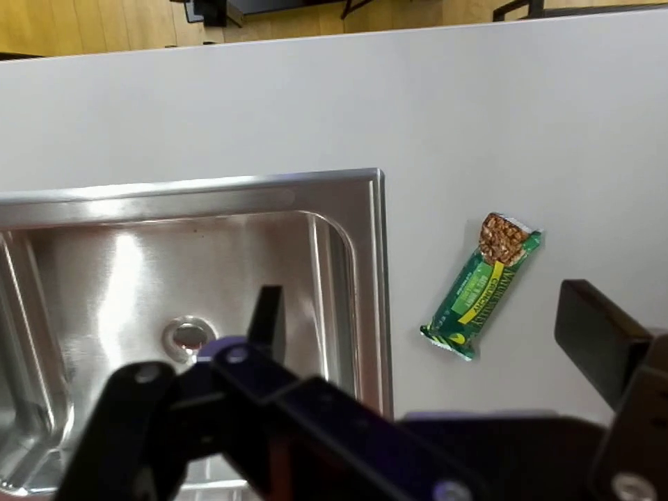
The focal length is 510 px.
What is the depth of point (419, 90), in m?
0.428
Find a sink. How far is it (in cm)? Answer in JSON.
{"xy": [373, 292], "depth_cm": 48.0}
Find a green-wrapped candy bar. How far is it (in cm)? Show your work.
Position in the image: (480, 288)
Edge pixels: (444, 348), (518, 222)
Apparent span = sqrt((518 - 444)**2 + (348 - 222)**2) = 146 px
Physical span ~ 13.4 cm
Distance from the camera = focal length * physical span / apparent span = 510 * 13.4 / 146 = 46.8 cm
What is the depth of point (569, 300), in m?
0.153
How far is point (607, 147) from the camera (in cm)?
43.5
